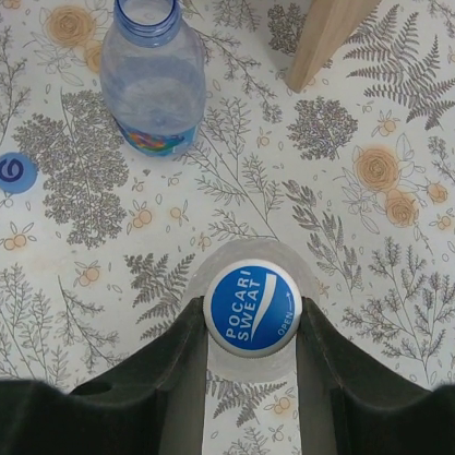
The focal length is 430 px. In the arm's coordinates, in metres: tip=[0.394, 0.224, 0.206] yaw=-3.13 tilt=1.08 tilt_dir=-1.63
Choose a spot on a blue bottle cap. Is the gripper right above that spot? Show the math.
Blue bottle cap: pixel (252, 303)
Spot straight below the gripper: (255, 308)
Offset right in the image ≈ -0.004 m
Offset up in the image ≈ -0.001 m
Image right, in the arm's axes = (cos(yaw), sin(yaw)) = (cos(-3.13), sin(-3.13)) = (-1.000, -0.012)
Image up, in the arm's axes = (-sin(yaw), cos(yaw)) = (0.012, -1.000)
Move = offset right × image right + offset up × image up = -0.004 × (-1.000, -0.012) + (-0.001) × (0.012, -1.000) = (0.004, 0.001) m
New position = tip + move = (0.394, 0.224) + (0.004, 0.001) = (0.398, 0.225) m
Distance to move = √(0.004² + 0.001²) = 0.004 m
Lined up (within 0.02 m)? 0.004 < 0.02, so yes
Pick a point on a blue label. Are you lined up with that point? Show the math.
Blue label: pixel (151, 144)
Spot straight below the gripper: (255, 308)
Offset right in the image ≈ -0.059 m
Offset up in the image ≈ 0.126 m
Image right, in the arm's axes = (cos(yaw), sin(yaw)) = (cos(-3.13), sin(-3.13)) = (-1.000, -0.012)
Image up, in the arm's axes = (-sin(yaw), cos(yaw)) = (0.012, -1.000)
Move = offset right × image right + offset up × image up = -0.059 × (-1.000, -0.012) + 0.126 × (0.012, -1.000) = (0.061, -0.125) m
New position = tip + move = (0.394, 0.224) + (0.061, -0.125) = (0.455, 0.099) m
Distance to move = √(0.061² + (-0.125)²) = 0.139 m
Lined up (within 0.02 m)? 0.139 ≥ 0.02, so no
